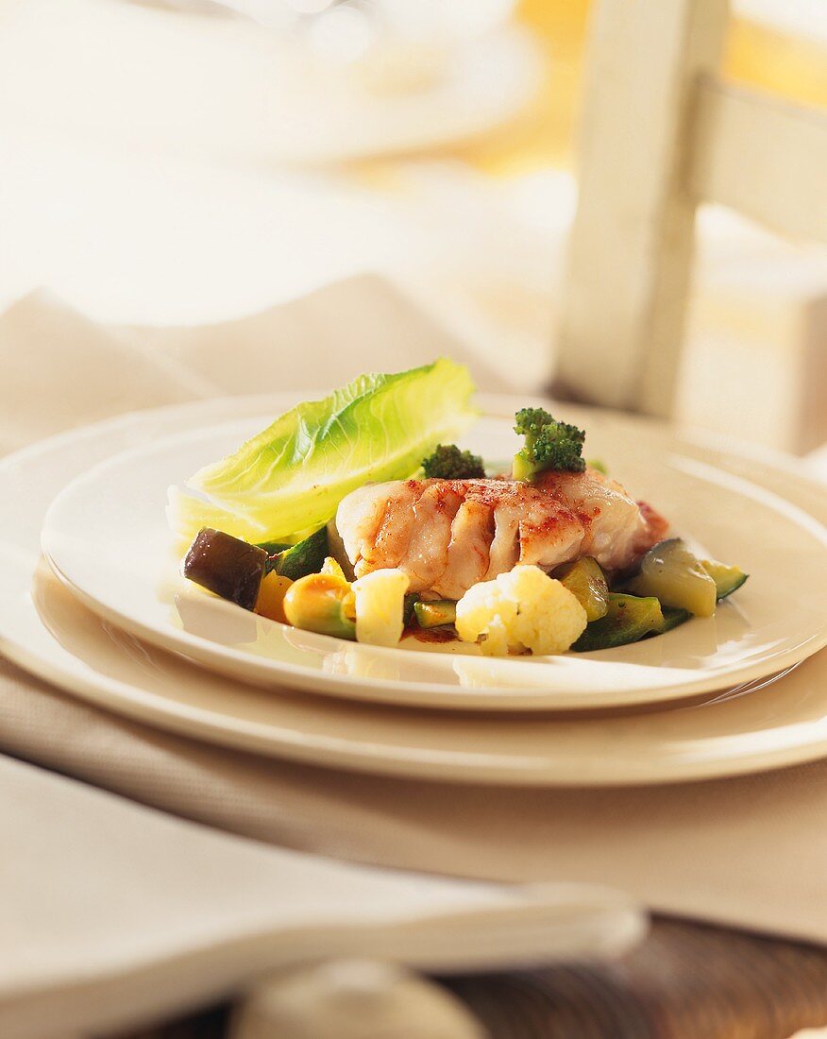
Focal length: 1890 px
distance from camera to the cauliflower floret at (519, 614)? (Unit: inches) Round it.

Roughly 21in

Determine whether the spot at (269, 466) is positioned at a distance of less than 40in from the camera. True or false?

True

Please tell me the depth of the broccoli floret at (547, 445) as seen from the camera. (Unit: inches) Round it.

Roughly 23in

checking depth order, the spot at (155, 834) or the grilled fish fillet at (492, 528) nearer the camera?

The spot at (155, 834)

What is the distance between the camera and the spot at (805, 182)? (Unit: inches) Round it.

Roughly 30in

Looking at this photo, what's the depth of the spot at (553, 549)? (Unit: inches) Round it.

Roughly 23in

